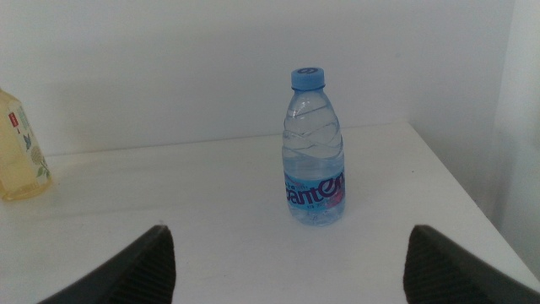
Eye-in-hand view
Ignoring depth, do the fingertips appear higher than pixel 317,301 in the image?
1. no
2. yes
2
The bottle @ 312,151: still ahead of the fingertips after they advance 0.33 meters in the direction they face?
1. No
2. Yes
1
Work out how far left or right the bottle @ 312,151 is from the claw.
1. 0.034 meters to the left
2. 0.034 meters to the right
2
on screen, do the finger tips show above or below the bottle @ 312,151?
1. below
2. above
1
